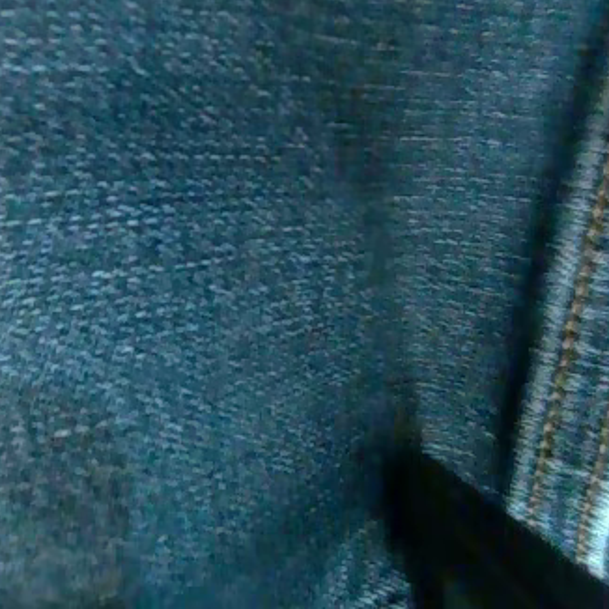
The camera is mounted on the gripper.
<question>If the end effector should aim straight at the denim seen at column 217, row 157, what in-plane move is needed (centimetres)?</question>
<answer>right 0.1 cm, then up 5.1 cm</answer>
